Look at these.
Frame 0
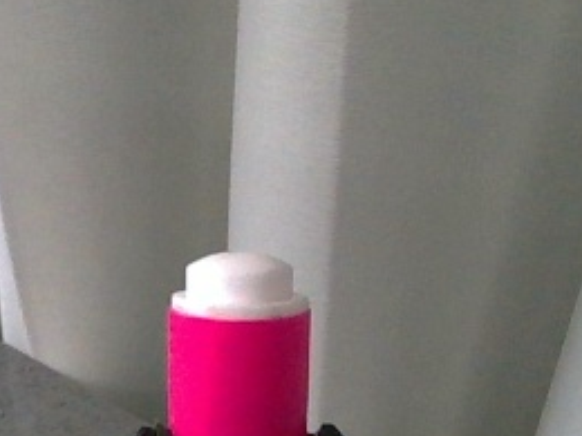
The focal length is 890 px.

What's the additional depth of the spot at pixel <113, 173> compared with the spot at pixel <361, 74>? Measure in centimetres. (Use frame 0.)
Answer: 12.5 centimetres
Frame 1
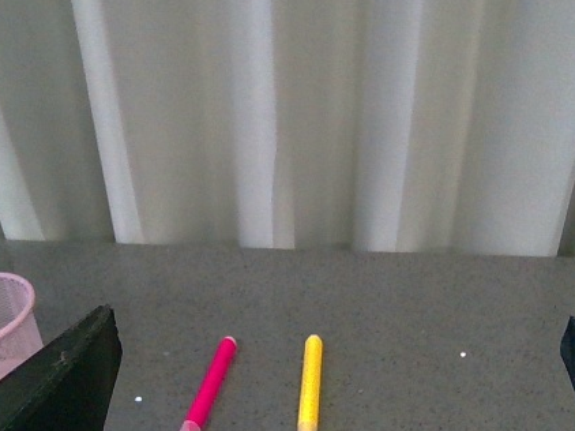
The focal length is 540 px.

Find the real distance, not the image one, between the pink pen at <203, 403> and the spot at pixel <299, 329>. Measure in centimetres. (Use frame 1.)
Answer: 12.5 centimetres
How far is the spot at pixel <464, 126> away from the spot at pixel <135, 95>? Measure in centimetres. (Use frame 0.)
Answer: 15.3 centimetres
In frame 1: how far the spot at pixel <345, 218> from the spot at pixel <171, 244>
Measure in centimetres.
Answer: 21.8 centimetres
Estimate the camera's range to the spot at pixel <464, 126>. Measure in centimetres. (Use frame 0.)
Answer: 33.2 centimetres
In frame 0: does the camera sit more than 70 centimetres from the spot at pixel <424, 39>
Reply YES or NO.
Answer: NO
